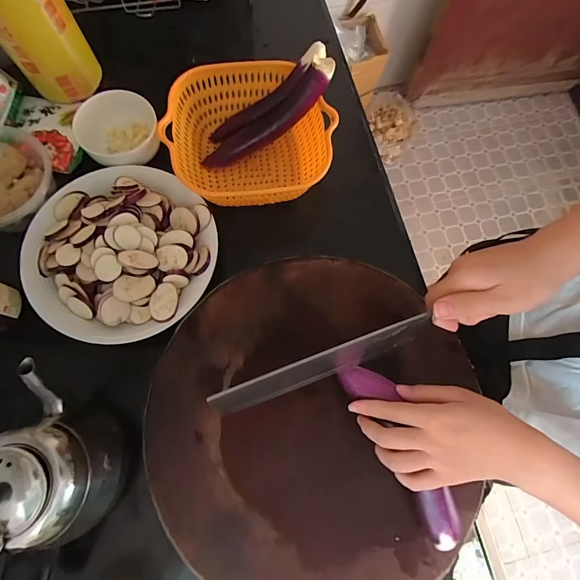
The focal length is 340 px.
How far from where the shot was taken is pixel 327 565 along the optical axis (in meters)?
0.33

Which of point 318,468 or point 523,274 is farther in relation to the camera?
point 318,468

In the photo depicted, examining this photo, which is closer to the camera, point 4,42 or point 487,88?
point 4,42

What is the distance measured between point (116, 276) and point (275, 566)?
337 millimetres

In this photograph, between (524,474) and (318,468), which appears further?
(318,468)

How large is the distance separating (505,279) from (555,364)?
155 mm

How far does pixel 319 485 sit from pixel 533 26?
1645 millimetres

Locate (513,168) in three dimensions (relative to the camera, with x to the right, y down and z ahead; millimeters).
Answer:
(912, -497, 1407)

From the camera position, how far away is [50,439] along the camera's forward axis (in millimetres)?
317

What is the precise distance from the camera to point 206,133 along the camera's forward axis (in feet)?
1.65

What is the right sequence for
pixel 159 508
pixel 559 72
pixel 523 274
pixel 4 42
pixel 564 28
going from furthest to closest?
pixel 559 72 > pixel 564 28 > pixel 4 42 > pixel 159 508 > pixel 523 274

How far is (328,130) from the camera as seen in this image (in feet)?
1.41

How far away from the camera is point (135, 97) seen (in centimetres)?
45.7

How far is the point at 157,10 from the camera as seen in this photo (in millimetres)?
542

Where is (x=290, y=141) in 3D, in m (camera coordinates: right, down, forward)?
(0.000, -0.220, 0.509)

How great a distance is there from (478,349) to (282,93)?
41.7 centimetres

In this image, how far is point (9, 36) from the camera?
405mm

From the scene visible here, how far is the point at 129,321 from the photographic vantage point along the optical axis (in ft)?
1.32

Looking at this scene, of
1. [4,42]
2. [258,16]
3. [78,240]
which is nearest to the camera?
[78,240]

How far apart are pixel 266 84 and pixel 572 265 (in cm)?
42.0

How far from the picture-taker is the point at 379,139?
1.33 metres

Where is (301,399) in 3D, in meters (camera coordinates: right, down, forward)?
(0.013, 0.120, 0.377)

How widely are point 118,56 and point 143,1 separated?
10.2cm
